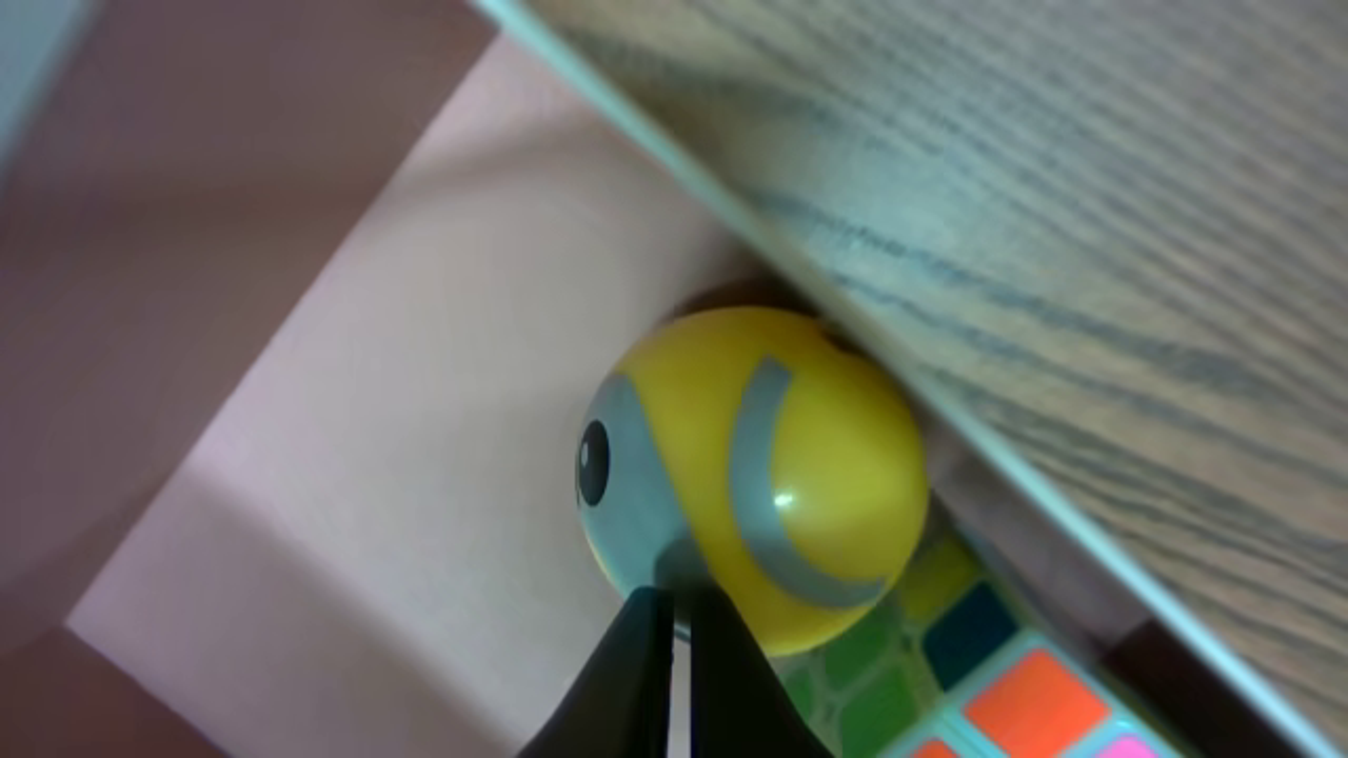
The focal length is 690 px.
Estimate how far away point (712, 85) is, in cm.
13.8
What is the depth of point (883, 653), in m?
0.123
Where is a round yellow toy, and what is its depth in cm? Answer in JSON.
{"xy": [750, 483], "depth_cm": 9.9}
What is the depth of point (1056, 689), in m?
0.100
